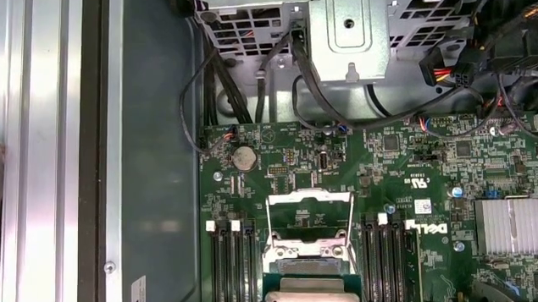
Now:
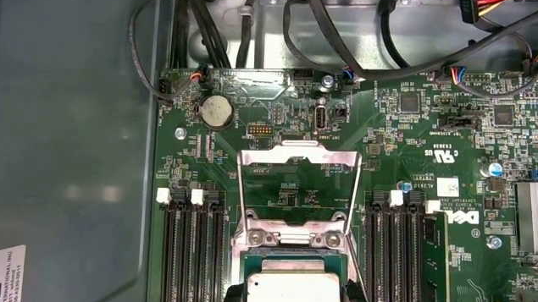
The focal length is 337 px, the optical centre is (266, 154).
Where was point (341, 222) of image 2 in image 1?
[343, 239]
